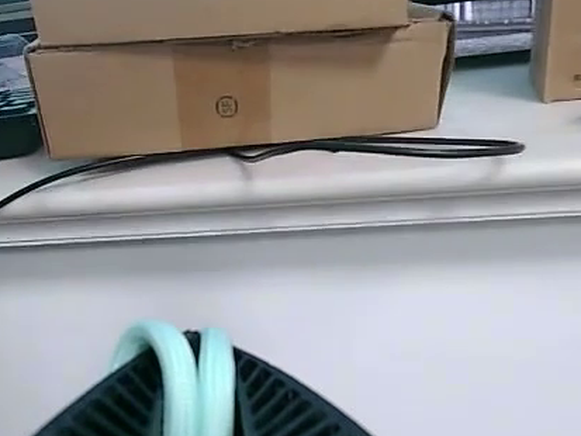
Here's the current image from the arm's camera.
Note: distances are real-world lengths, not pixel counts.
Point (407, 417) lies at a distance from point (286, 311) of about ten centimetres.
The camera sees point (47, 390) at a depth of thirty-four centimetres.
The image puts point (35, 383) at a depth of thirty-four centimetres.
In camera coordinates, point (415, 407) has a depth of thirty-five centimetres.
Of point (552, 69) and point (286, 311), nearest the camera position is point (286, 311).
The estimated distance from point (47, 390) to point (415, 407) is twenty centimetres.
